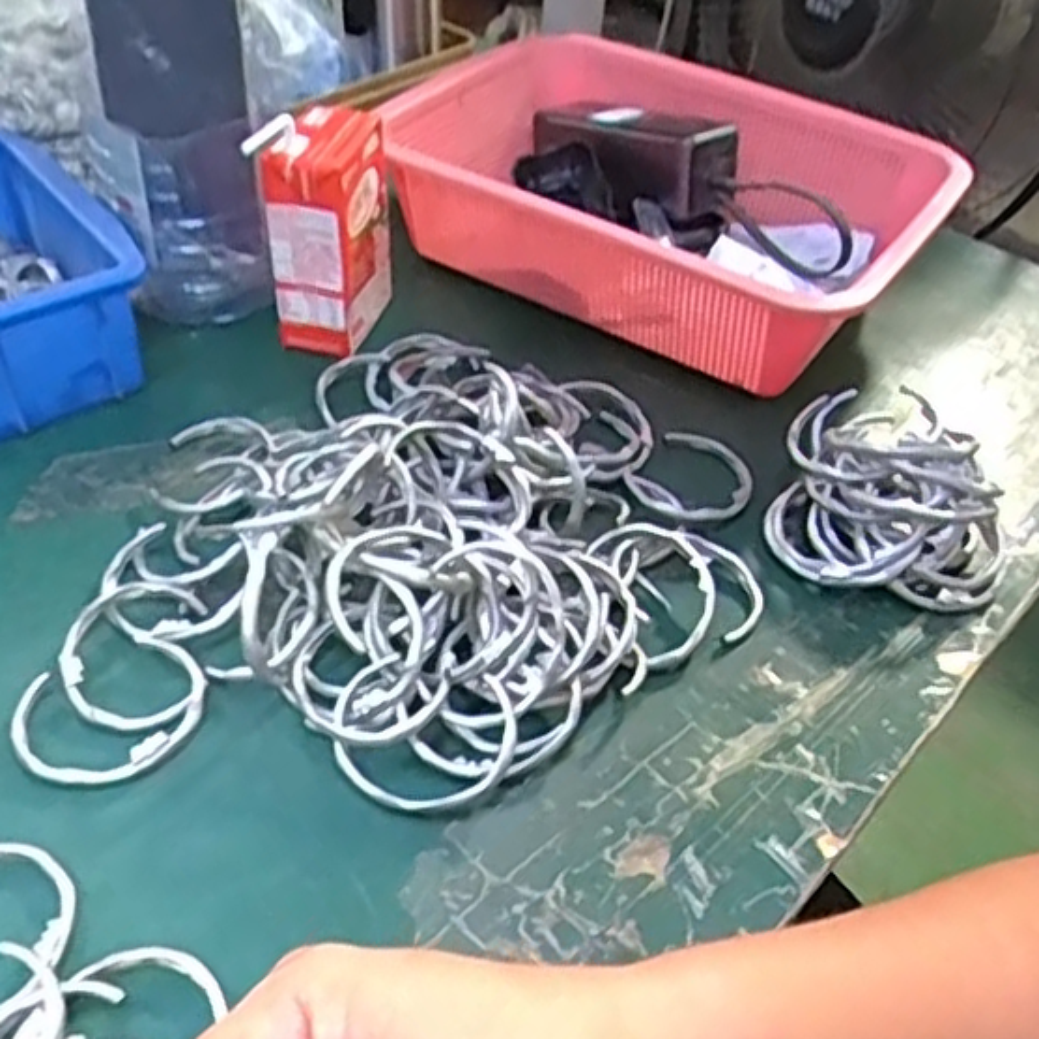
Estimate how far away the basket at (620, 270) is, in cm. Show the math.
Opposite edges: (380, 109), (894, 281)
Physical size ≈ 31.1 cm
Size in the image = √((894 - 380)² + (281 - 109)²) = 542 px
Focal length ≈ 1080 px
Distance = focal length · physical size / size in the image = 1080 · 31.1 / 542 = 62.0 cm
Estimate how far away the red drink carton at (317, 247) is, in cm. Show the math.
Opposite edges: (303, 112), (352, 354)
Physical size ≈ 12.6 cm
Size in the image = √((352 - 303)² + (354 - 112)²) = 247 px
Distance = focal length · physical size / size in the image = 1080 · 12.6 / 247 = 55.1 cm
